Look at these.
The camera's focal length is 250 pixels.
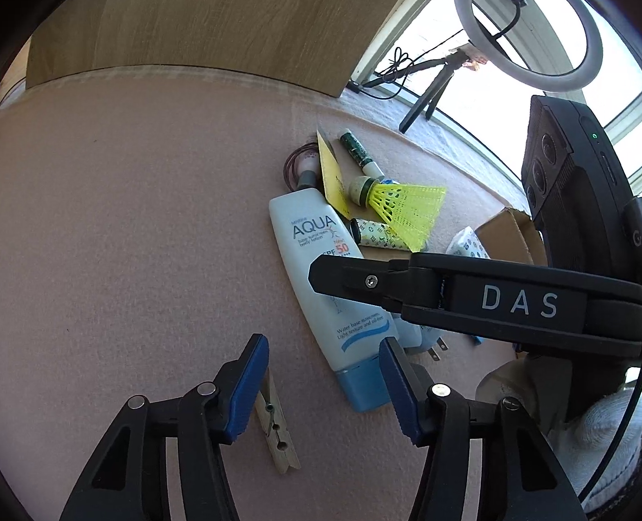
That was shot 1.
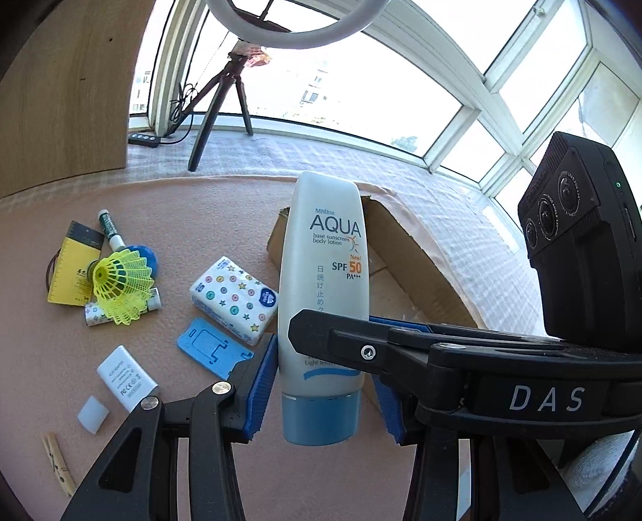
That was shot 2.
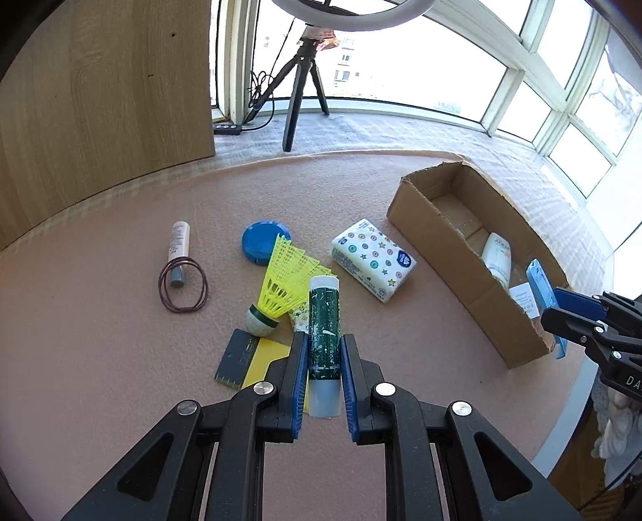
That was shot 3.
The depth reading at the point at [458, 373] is 20.5cm.
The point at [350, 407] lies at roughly 7.3cm from the camera.
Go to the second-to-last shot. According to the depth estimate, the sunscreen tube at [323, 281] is 11.3cm from the camera.
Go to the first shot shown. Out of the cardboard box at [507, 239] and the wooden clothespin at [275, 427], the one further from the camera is the cardboard box.
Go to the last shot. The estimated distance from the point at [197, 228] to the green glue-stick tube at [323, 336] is 21.3cm.
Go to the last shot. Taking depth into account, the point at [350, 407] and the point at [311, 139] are 42.7cm apart.
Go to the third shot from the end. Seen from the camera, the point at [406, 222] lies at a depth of 19.1cm.
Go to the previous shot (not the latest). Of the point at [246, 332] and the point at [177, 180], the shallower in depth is the point at [246, 332].
